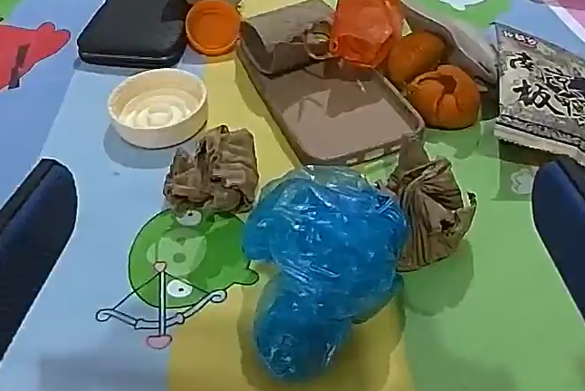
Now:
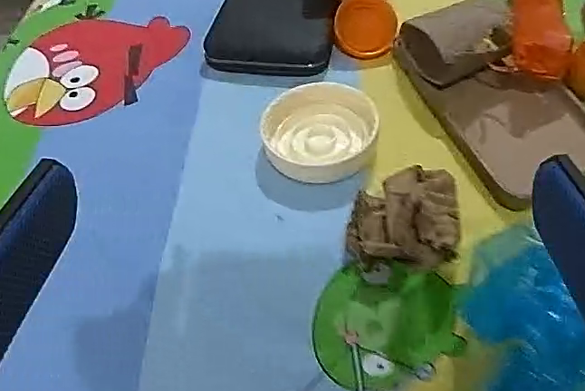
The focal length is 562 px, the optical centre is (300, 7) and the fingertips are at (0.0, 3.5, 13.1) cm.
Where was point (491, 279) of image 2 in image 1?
[263, 214]
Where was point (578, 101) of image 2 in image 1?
[394, 88]
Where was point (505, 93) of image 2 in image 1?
[329, 82]
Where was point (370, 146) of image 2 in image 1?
[195, 117]
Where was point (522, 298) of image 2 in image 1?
[286, 229]
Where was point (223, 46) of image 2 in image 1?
[93, 43]
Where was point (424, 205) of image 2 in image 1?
[217, 151]
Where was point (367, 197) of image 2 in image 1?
[186, 155]
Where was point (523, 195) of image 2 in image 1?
[325, 159]
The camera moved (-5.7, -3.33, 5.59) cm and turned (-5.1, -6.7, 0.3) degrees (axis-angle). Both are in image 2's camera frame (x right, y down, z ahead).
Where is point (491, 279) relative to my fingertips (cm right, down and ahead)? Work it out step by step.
In image 1: (263, 214)
Lens distortion: too large to triangulate
Estimated depth ≈ 16.7 cm
Right of the camera ≈ 6.5 cm
Down from the camera ≈ 9.3 cm
Offset = (right, down, depth) - fingertips = (6.5, 9.3, 16.7) - (0.0, 3.5, 13.1) = (6.5, 5.8, 3.6) cm
Between the fingers? no
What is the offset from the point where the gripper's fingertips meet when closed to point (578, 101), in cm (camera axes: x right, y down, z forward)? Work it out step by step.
In image 1: (394, 88)
Lens distortion: too large to triangulate
Estimated depth ≈ 28.2 cm
Right of the camera ≈ 15.5 cm
Down from the camera ≈ 5.2 cm
Offset = (right, down, depth) - fingertips = (15.5, 5.2, 28.2) - (0.0, 3.5, 13.1) = (15.5, 1.7, 15.1) cm
Between the fingers? no
